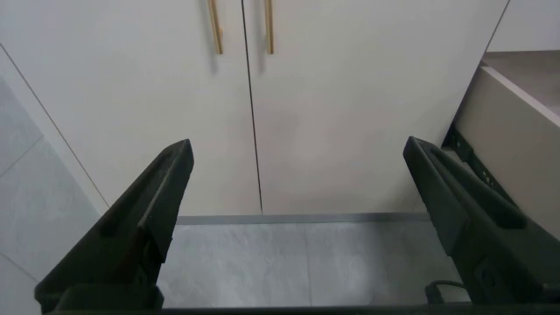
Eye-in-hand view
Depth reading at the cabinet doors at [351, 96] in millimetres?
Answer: 548 mm
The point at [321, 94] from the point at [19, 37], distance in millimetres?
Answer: 511 mm
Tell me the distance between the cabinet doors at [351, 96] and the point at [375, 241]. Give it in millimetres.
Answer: 431 mm
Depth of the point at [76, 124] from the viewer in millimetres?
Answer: 571 mm
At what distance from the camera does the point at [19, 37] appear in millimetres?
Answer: 466 mm
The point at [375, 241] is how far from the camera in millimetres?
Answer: 781 mm
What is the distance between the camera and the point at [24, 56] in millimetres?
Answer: 486 mm
